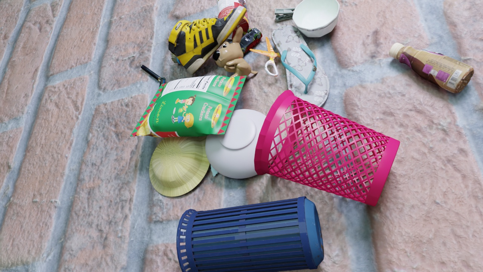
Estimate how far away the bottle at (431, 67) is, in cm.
73.0
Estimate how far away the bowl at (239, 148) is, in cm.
79.3
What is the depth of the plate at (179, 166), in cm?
85.4
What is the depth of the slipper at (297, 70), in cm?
83.9
